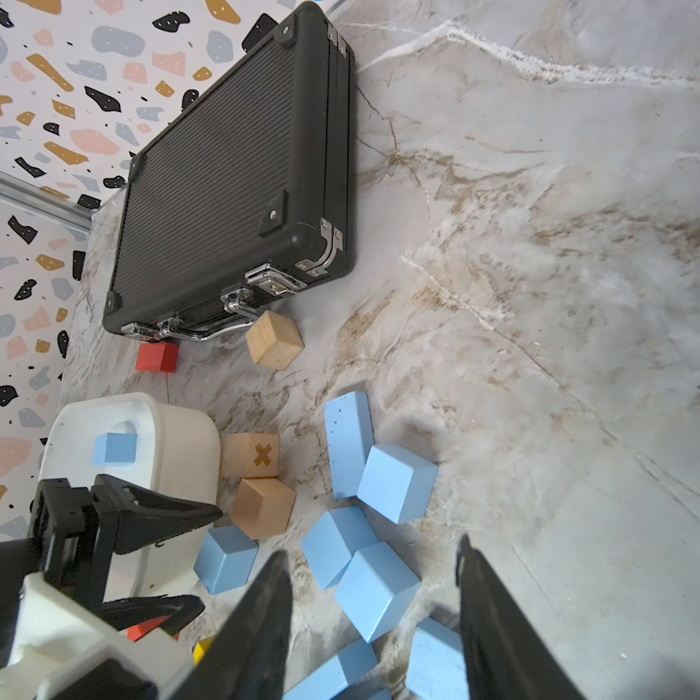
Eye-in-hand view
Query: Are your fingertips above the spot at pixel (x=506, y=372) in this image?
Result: No
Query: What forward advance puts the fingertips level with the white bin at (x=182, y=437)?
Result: ~0.191 m
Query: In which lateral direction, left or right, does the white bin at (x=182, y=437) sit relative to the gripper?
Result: Left
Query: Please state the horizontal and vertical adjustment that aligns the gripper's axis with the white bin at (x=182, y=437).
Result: Left 0.160 m / down 0.116 m
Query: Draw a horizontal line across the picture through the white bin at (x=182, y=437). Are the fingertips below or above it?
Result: Below
